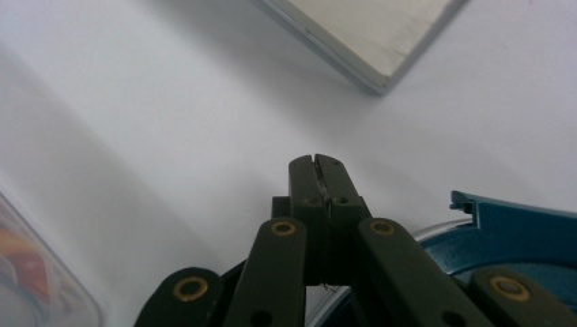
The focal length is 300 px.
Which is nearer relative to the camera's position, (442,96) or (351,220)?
(351,220)

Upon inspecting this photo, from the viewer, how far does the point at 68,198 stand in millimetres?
142

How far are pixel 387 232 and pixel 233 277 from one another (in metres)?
0.037

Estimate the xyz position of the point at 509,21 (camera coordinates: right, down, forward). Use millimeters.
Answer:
(135, -87, 179)

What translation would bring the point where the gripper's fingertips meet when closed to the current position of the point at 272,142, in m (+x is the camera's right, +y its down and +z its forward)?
(-0.017, -0.017, 0.043)

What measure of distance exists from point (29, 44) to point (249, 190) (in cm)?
14.4

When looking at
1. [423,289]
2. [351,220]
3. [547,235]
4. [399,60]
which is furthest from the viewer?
[399,60]

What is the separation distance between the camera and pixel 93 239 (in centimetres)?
13.9

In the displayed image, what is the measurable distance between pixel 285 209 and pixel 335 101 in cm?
8.9

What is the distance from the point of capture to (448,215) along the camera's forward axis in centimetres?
15.1

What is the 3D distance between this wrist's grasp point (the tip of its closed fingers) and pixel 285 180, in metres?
0.040

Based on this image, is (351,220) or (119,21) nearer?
(351,220)

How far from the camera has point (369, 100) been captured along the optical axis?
16.3cm

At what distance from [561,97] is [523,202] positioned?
6.9 cm

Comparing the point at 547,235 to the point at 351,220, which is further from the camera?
the point at 547,235

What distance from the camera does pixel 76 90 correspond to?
0.155 metres

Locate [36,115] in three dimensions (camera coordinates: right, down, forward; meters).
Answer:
(-0.129, -0.025, 0.151)

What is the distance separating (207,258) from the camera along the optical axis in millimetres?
140

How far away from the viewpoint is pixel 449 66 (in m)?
0.170

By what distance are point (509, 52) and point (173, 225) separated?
0.696 feet

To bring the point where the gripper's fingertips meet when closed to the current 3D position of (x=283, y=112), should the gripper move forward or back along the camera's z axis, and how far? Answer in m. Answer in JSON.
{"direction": "forward", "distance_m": 0.047}

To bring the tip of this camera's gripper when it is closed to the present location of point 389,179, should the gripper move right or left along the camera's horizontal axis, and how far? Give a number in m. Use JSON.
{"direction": "right", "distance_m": 0.044}

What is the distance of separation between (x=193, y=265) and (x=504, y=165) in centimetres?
16.9

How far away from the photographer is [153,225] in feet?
0.465

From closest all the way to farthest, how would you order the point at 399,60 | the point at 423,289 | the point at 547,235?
the point at 423,289 → the point at 547,235 → the point at 399,60

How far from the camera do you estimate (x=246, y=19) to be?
0.170 meters

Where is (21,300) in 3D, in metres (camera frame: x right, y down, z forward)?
(-0.118, 0.061, 0.131)
